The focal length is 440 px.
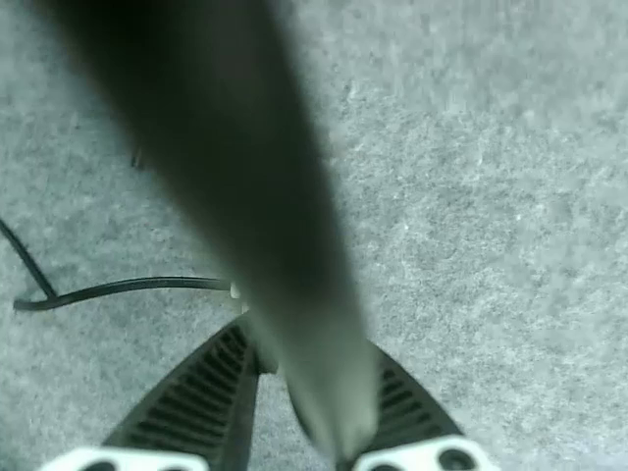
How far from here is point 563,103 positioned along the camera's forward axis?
7.91 inches

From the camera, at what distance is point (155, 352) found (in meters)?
0.231

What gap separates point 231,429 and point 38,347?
204mm

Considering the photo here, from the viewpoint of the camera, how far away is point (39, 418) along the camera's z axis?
0.242m

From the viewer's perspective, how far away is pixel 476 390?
0.217 meters

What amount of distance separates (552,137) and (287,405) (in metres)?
0.182

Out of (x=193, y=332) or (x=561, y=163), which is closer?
(x=561, y=163)

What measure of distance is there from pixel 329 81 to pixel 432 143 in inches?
2.22

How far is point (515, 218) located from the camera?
0.679ft

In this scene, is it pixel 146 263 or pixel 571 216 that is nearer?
pixel 571 216

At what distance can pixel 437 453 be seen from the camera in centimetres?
7.6

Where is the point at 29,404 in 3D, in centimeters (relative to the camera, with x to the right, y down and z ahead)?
(-16.2, 9.2, 24.2)

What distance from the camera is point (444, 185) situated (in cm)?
20.9

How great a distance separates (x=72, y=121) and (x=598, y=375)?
284 millimetres

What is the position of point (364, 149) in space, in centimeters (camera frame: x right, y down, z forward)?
(1.8, -4.1, 21.0)

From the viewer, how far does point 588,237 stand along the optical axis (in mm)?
205
